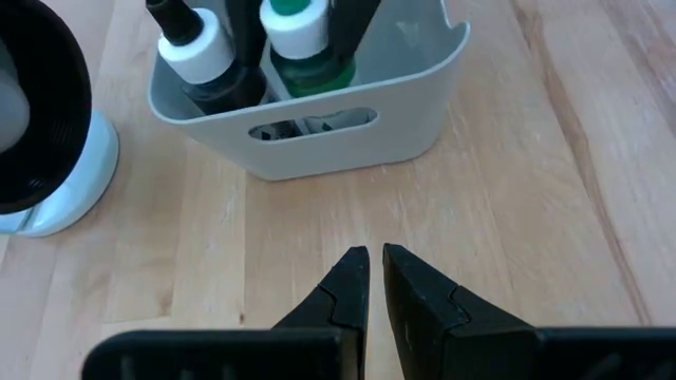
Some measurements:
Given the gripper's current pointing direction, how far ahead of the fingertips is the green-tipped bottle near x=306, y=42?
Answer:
Around 1.3 inches.
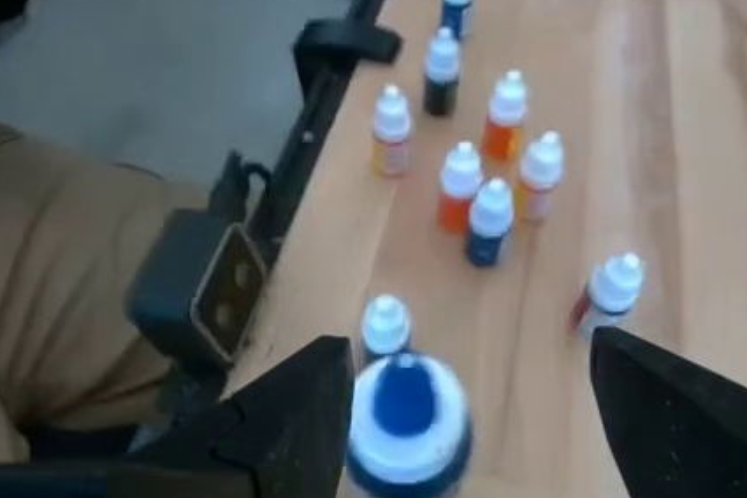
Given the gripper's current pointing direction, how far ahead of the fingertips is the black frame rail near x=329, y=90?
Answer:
Around 9.6 inches.
